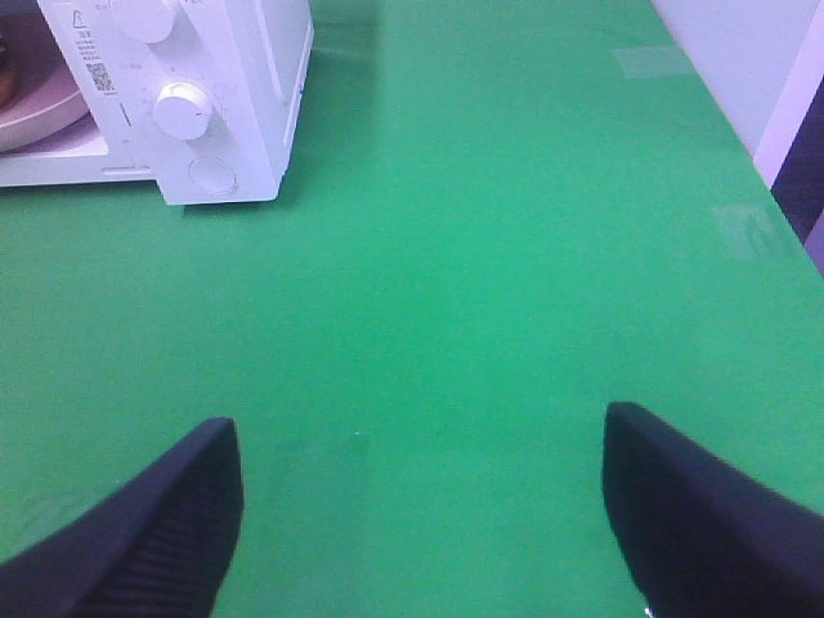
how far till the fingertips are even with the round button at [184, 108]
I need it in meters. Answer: about 0.355 meters
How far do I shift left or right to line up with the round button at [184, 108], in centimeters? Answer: left by 14.7 centimeters
